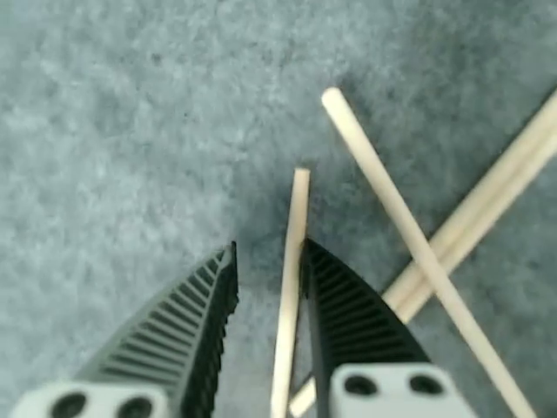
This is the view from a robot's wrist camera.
If you measured from the camera, would the crossed chopsticks @ (418, 246) or the spot at (322, 313) be closer? Answer in a sentence.
Of the crossed chopsticks @ (418, 246) and the spot at (322, 313), the shallower in depth is the spot at (322, 313).
how far away is the spot at (392, 167) from the camera in this shot
Answer in a sentence.
The camera is separated from the spot at (392, 167) by 124 mm.
how far apart the crossed chopsticks @ (418, 246) and the carpet @ (131, 131)
Answer in a sentence.
The straight-line distance between the crossed chopsticks @ (418, 246) and the carpet @ (131, 131) is 97 mm.
Camera distance of the carpet @ (131, 131)? Answer in a sentence.
The carpet @ (131, 131) appears at a camera distance of 127 mm.
I wonder if the spot at (10, 23) is further away from the camera than the spot at (49, 391). Answer yes or no.
Yes.
What is the distance between the spot at (274, 174) and the spot at (118, 219), measured point to point? Answer in a sentence.
The spot at (274, 174) and the spot at (118, 219) are 54 mm apart.
What's the range from the camera to the spot at (274, 174)? Answer in a sentence.
The image puts the spot at (274, 174) at a depth of 126 mm.
Quick one: depth of the spot at (118, 219)? Answer in a sentence.
By my estimate, the spot at (118, 219) is 132 mm from the camera.
